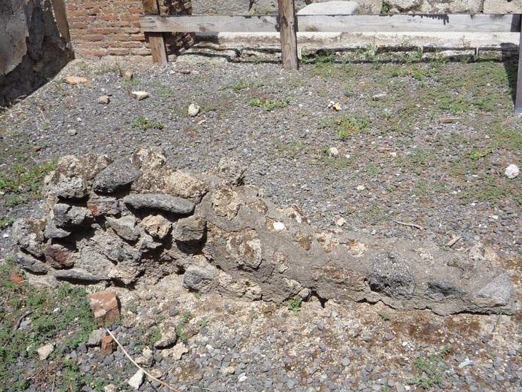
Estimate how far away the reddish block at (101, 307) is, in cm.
233.3
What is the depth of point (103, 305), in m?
2.296
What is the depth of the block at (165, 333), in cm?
221.2
